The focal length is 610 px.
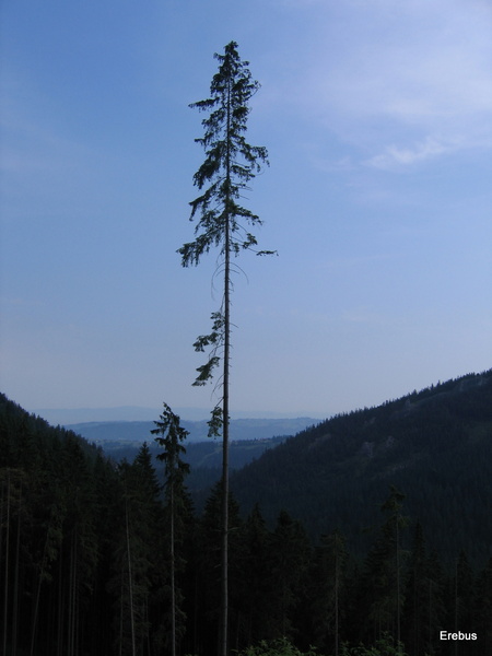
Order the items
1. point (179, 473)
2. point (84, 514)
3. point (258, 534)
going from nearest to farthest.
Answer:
point (179, 473), point (84, 514), point (258, 534)

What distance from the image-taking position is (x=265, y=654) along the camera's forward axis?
69.1ft

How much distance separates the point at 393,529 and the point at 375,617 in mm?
8431

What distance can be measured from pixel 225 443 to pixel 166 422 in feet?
36.0

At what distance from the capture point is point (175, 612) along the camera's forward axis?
38625mm

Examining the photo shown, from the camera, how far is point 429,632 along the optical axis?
56.6m

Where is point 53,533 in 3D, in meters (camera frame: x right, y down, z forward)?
(-11.95, 12.70, 37.69)

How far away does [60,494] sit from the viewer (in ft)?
127

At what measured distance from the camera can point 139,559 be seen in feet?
122

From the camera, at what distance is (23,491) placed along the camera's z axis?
135 feet

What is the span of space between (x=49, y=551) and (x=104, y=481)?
23.9 meters

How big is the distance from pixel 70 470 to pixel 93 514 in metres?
4.94

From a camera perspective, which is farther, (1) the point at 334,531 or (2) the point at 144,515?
(1) the point at 334,531

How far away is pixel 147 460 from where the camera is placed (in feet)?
179

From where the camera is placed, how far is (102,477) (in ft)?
206

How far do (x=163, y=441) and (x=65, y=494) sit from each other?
12.0 meters

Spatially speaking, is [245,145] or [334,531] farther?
[334,531]

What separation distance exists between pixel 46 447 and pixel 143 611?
37.8 m

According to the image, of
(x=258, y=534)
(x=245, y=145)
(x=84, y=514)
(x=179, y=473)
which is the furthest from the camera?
(x=258, y=534)

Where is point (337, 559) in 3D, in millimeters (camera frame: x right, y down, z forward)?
(6488, 16434, 43250)

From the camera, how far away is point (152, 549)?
1672 inches

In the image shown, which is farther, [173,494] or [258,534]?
[258,534]

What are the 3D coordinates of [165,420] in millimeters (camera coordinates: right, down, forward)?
(-4226, 4858, 32000)
